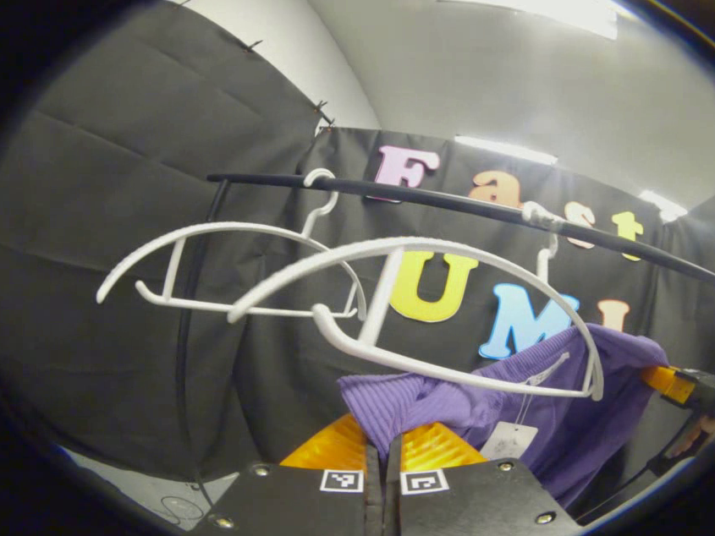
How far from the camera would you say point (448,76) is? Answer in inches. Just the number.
70.9
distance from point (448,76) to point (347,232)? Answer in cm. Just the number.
216.9
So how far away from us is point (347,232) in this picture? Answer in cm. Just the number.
110.0
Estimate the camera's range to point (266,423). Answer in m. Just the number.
0.874
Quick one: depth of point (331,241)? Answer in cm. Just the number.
109.4
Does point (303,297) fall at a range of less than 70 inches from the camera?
yes
